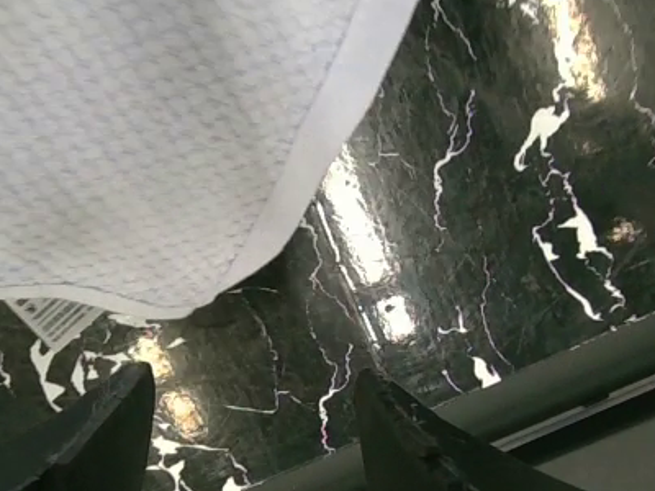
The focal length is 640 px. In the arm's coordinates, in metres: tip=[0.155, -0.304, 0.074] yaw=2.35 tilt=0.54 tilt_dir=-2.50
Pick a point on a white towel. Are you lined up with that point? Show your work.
White towel: pixel (84, 103)
Where the gripper would land: (240, 301)
Gap right in the image ≈ -0.039 m
Gap up in the image ≈ 0.063 m
Image right, in the arm's axes = (cos(yaw), sin(yaw)) = (cos(2.35), sin(2.35)) = (-0.703, 0.711)
Image up, in the arm's axes = (-sin(yaw), cos(yaw)) = (-0.711, -0.703)
Move = gap right × image right + gap up × image up = -0.039 × (-0.703, 0.711) + 0.063 × (-0.711, -0.703) = (-0.017, -0.072) m
New position = tip + move = (0.155, -0.304) + (-0.017, -0.072) = (0.138, -0.376) m
Distance to move = √((-0.017)² + (-0.072)²) = 0.074 m
Lined up (within 0.02 m)? 0.074 ≥ 0.02, so no
